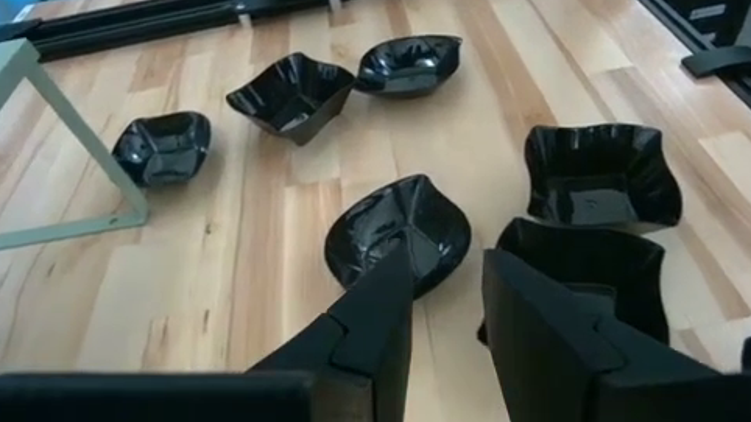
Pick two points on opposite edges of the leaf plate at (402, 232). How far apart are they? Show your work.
True size ≈ 8.8 cm
Opposite edges: (344, 287), (450, 199)
Apparent size = √((450 - 344)² + (287 - 199)²) = 138 px
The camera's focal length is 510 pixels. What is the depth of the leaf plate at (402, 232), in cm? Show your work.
Distance = focal length · true size / apparent size = 510 · 8.8 / 138 = 32.5 cm
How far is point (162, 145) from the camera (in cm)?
41.3
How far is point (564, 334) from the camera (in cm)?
6.8
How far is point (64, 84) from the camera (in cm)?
56.1
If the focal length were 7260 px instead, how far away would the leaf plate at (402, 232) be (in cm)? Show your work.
Distance = focal length · true size / apparent size = 7260 · 8.8 / 138 = 463.0 cm
